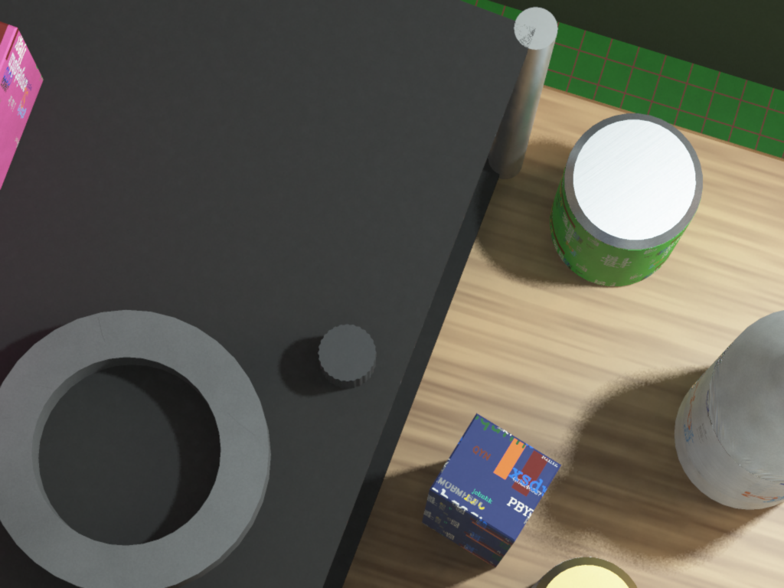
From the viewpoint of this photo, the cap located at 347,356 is 1.16 m away.
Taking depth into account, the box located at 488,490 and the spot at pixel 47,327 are 0.21 m apart.
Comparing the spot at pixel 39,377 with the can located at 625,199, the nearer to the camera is the spot at pixel 39,377.
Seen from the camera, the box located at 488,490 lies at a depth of 1.26 m.
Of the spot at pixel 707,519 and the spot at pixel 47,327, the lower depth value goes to the spot at pixel 47,327.
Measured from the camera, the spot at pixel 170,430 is 1.18 m away.
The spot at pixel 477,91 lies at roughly 1.20 m from the camera.
